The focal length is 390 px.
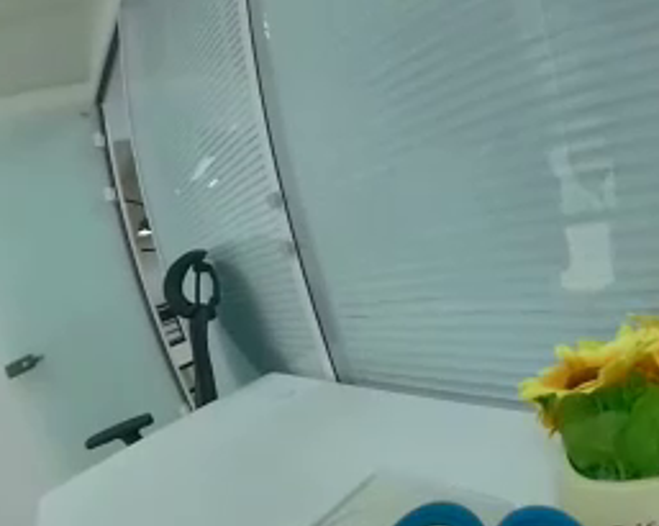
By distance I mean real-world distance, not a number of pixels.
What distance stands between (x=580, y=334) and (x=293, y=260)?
55.5 centimetres

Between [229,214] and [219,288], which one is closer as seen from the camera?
[229,214]

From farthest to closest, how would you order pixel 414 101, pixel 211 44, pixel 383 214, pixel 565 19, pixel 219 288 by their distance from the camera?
pixel 219 288
pixel 211 44
pixel 383 214
pixel 414 101
pixel 565 19

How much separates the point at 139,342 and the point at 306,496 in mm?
2263

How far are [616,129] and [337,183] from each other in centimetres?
43.0

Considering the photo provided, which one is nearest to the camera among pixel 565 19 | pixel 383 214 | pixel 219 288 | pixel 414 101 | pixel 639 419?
pixel 639 419

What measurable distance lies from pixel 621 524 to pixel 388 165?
0.51 meters

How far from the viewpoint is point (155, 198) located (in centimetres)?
152.7

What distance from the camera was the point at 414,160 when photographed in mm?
516

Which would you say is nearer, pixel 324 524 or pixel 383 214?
pixel 324 524

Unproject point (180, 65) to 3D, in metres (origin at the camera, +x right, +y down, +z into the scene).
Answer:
(-0.424, -0.534, 1.096)

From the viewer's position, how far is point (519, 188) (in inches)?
15.73

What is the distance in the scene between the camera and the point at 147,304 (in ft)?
7.99

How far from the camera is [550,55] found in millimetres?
346

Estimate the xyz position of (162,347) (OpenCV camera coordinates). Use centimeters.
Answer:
(-103.7, 47.3, 244.8)

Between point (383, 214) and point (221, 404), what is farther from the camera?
point (221, 404)

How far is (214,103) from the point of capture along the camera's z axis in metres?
0.95

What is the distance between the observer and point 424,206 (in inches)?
20.35

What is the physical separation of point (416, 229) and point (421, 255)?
3.6 cm

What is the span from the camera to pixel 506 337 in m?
0.44

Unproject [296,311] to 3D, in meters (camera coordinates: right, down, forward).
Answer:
(-0.071, 0.100, 0.848)

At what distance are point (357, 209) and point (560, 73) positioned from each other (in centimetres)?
35.3

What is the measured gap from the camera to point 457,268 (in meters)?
0.49
